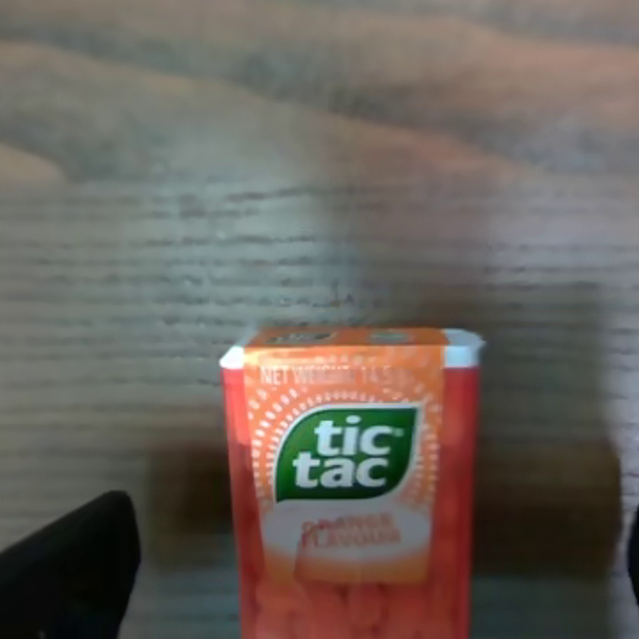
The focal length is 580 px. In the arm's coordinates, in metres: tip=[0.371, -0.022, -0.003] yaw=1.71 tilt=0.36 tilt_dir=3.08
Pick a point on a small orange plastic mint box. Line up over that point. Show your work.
Small orange plastic mint box: pixel (354, 471)
Where the gripper would land: (372, 533)
Offset right in the picture ≈ -0.003 m
Offset up in the picture ≈ 0.016 m
Picture right, in the arm's axes = (cos(yaw), sin(yaw)) = (cos(1.71), sin(1.71)) = (-0.139, 0.990)
Picture up, in the arm's axes = (-sin(yaw), cos(yaw)) = (-0.990, -0.139)
Move = offset right × picture right + offset up × picture up = -0.003 × (-0.139, 0.990) + 0.016 × (-0.990, -0.139) = (-0.015, -0.005) m
New position = tip + move = (0.371, -0.022) + (-0.015, -0.005) = (0.356, -0.027) m
Distance to move = √((-0.015)² + (-0.005)²) = 0.016 m
Already lined up (within 0.02 m)? 0.016 < 0.02, so yes
